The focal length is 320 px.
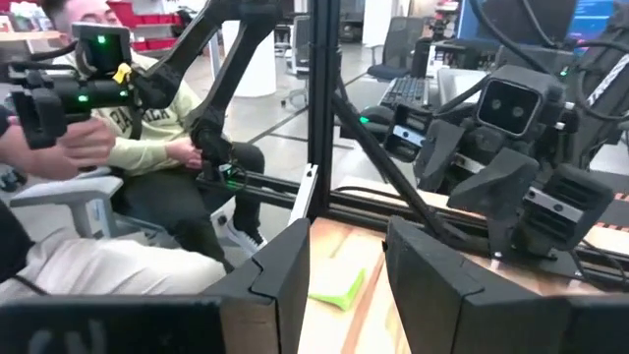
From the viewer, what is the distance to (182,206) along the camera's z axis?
1154 mm

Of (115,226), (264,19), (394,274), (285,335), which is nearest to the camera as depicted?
(285,335)

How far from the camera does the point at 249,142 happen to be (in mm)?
3138

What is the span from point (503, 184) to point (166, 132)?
1225 mm

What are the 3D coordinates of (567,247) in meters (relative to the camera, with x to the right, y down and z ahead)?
(0.200, 0.054, 0.253)

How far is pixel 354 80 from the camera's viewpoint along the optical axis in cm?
381.8

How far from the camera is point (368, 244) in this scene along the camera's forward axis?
54.5 cm

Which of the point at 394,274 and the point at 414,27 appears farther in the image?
the point at 414,27

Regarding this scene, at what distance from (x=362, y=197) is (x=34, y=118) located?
508 millimetres

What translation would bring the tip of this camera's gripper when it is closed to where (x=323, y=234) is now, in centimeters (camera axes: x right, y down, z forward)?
(-0.2, 7.9, 45.8)

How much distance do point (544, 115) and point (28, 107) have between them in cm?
51.4

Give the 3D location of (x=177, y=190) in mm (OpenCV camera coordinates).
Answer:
(-535, 40, 1195)

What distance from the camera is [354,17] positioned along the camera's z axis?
15.738 ft

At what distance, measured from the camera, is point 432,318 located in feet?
0.230

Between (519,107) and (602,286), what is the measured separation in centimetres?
39.5

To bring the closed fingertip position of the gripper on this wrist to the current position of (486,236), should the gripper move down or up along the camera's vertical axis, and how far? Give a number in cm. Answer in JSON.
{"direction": "down", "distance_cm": 8.2}

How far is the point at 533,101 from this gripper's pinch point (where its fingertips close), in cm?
23.1

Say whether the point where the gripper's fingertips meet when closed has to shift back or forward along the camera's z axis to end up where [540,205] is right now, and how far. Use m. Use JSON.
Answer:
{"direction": "forward", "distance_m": 0.153}

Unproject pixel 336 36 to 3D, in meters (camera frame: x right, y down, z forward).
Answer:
(0.025, -0.207, 0.459)

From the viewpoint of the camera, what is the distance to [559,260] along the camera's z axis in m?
0.486

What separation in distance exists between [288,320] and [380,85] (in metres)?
3.952

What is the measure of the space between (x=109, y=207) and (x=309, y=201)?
3.272ft

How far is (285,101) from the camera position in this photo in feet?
14.156

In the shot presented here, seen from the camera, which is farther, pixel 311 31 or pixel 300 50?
pixel 300 50

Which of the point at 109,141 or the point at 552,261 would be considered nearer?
the point at 109,141

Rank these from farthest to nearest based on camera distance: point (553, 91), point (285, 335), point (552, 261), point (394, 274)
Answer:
point (552, 261) > point (553, 91) > point (394, 274) > point (285, 335)

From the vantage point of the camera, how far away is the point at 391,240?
0.095 m
